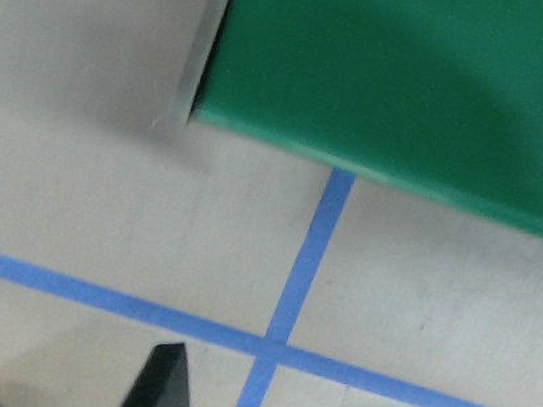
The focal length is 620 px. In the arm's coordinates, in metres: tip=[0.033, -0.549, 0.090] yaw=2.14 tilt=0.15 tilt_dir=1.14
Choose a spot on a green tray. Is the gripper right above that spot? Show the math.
Green tray: pixel (492, 6)
Spot straight below the gripper: (342, 213)
Error right in the image ~ 0.035 m
Error up in the image ~ 0.086 m
Image right, in the arm's axes = (cos(yaw), sin(yaw)) = (cos(2.14), sin(2.14)) = (-0.539, 0.842)
Image up, in the arm's axes = (-sin(yaw), cos(yaw)) = (-0.842, -0.539)
Move = error right * image right + error up * image up = 0.035 * (-0.539, 0.842) + 0.086 * (-0.842, -0.539) = (-0.091, -0.017) m
New position = tip + move = (0.033, -0.549) + (-0.091, -0.017) = (-0.058, -0.566) m
Length of the move = sqrt((-0.091)**2 + (-0.017)**2) = 0.093 m
Lined up (within 0.02 m)? 0.093 >= 0.02, so no
